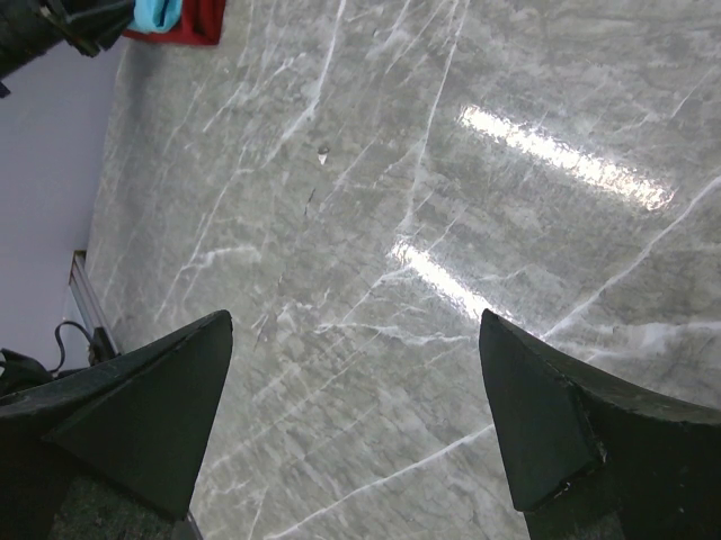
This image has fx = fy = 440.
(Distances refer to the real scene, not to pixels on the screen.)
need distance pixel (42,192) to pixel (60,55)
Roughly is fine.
approximately 22 centimetres
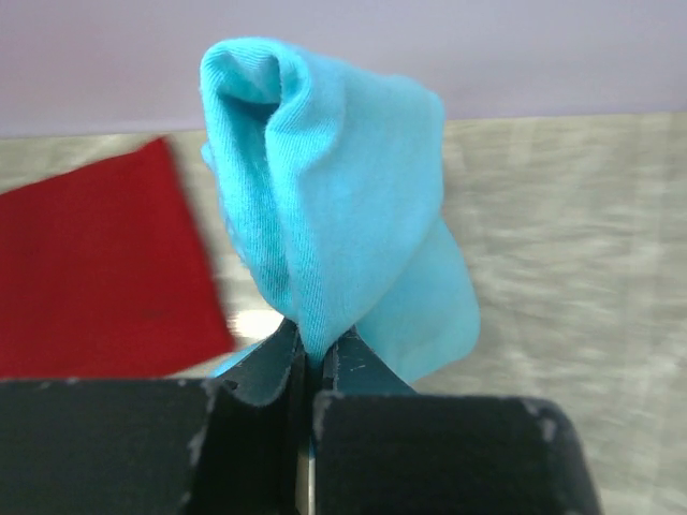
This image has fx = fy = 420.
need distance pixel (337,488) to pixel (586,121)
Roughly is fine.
approximately 53 centimetres
